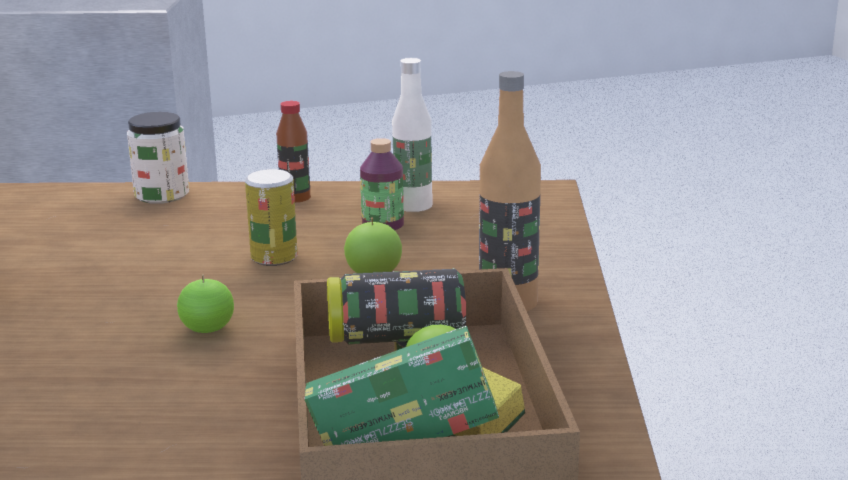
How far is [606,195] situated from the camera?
3.853 m

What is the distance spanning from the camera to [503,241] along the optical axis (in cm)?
147.2

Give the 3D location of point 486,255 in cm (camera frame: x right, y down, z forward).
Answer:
(7.8, 1.9, 149.4)

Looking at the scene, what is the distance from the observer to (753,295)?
314.3 cm

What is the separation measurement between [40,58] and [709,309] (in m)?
1.747

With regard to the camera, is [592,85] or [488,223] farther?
[592,85]

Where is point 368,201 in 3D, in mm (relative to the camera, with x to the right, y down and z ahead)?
(-82, -57, 1759)

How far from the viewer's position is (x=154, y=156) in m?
1.858

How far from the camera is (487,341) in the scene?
1.434 metres

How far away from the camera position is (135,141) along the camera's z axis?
6.088 feet

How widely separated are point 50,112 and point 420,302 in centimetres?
168.7

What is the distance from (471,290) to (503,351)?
91 millimetres

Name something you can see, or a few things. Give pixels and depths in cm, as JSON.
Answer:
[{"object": "box", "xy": [404, 394], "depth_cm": 111.2}]

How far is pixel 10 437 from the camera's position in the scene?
49.37 inches

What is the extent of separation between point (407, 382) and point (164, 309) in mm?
535

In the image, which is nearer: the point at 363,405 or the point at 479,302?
the point at 363,405

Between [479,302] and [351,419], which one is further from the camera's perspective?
[479,302]

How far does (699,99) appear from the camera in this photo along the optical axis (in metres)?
4.872
